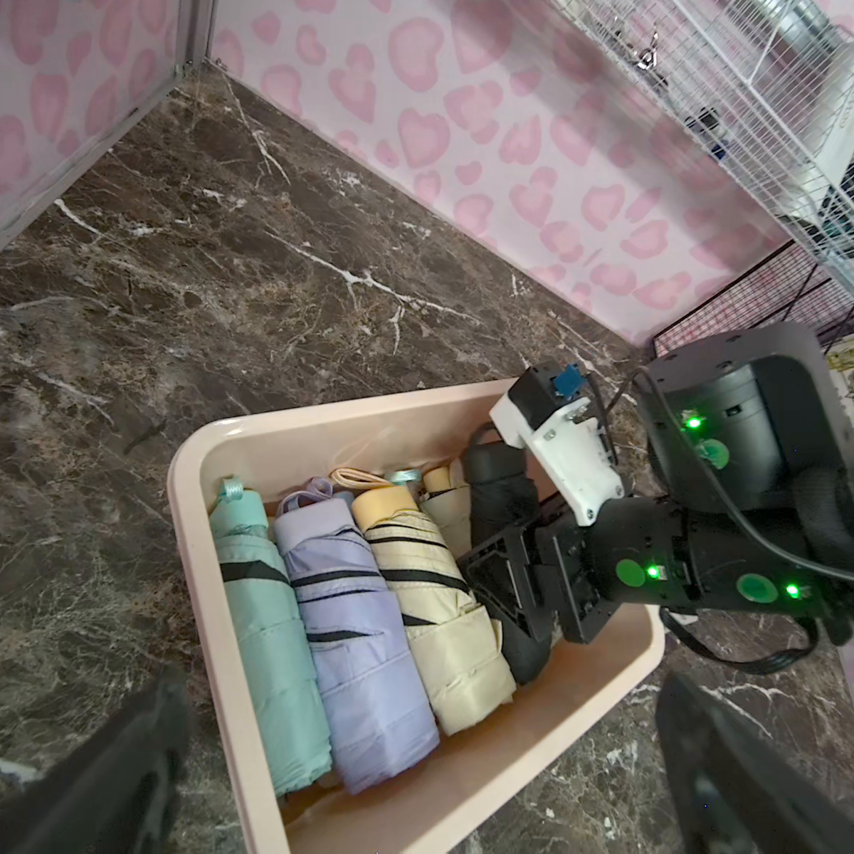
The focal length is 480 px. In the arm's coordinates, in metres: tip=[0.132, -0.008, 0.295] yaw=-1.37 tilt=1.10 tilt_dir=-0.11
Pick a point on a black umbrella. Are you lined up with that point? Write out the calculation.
Black umbrella: pixel (497, 481)
Going straight down, the gripper lands at: (243, 719)
Offset right in the picture ≈ 0.144 m
Offset up in the picture ≈ 0.134 m
Picture right, in the arm's axes = (cos(yaw), sin(yaw)) = (cos(-1.37), sin(-1.37)) = (0.199, -0.980)
Picture up, in the arm's axes = (-sin(yaw), cos(yaw)) = (0.980, 0.199)
Move = offset right × picture right + offset up × picture up = 0.144 × (0.199, -0.980) + 0.134 × (0.980, 0.199) = (0.160, -0.114) m
Target = tip + move = (0.132, -0.008) + (0.160, -0.114) = (0.292, -0.122) m
Length of the move = √(0.160² + (-0.114)²) = 0.196 m
Lined up (within 0.02 m)? 0.196 ≥ 0.02, so no
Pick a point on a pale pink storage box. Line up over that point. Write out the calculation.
Pale pink storage box: pixel (188, 518)
Going straight down, the gripper lands at: (243, 719)
Offset right in the picture ≈ -0.040 m
Offset up in the picture ≈ 0.075 m
Picture right, in the arm's axes = (cos(yaw), sin(yaw)) = (cos(-1.37), sin(-1.37)) = (0.199, -0.980)
Picture up, in the arm's axes = (-sin(yaw), cos(yaw)) = (0.980, 0.199)
Move = offset right × picture right + offset up × picture up = -0.040 × (0.199, -0.980) + 0.075 × (0.980, 0.199) = (0.066, 0.054) m
Target = tip + move = (0.132, -0.008) + (0.066, 0.054) = (0.198, 0.046) m
Length of the move = √(0.066² + 0.054²) = 0.085 m
Lined up before the move (within 0.02 m)? 0.085 ≥ 0.02, so no
